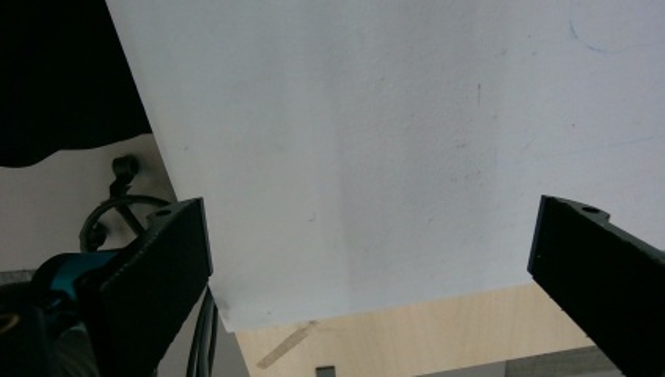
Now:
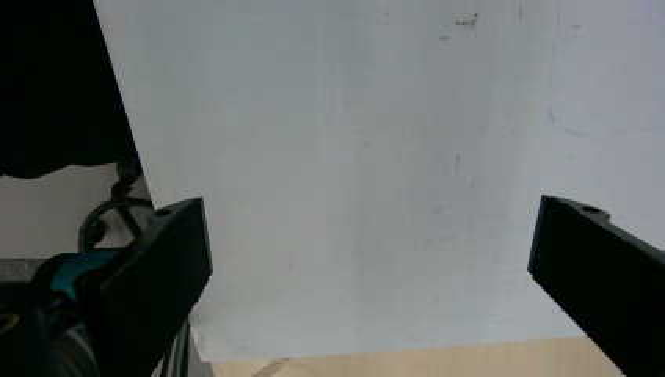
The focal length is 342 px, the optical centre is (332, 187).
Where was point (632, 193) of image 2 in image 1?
[659, 111]
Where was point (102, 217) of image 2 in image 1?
[102, 218]
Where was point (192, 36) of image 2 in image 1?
out of view
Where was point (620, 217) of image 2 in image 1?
[647, 138]
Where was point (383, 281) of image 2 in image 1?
[409, 228]
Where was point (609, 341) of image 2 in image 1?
on the gripper
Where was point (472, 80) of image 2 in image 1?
[490, 0]
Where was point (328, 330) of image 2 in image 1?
[356, 286]
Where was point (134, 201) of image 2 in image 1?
[134, 198]
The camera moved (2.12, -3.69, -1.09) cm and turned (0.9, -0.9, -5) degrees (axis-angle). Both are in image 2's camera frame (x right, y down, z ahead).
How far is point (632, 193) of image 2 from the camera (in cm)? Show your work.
Match in image 1: (659, 111)
Lens distortion: small
Corrected for the turn = (659, 111) rotated by (-0.9, 0.9, 5) degrees = (674, 145)
Parallax in y = 145 - 193 = -48 px
Pixels from centre = 145 - 187 = -42 px
Depth = (focal length * move down - pixels from centre * move ahead) / parallax = (342 * (-3.69) - (-42) * (-1.09)) / (-48) = (-1261.98 - 45.78) / (-48) = -1307.76 / (-48) = 27.2 cm
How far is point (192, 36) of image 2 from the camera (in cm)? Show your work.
Match in image 1: out of view, so can't triangulate
Depth ~ 22.6 cm
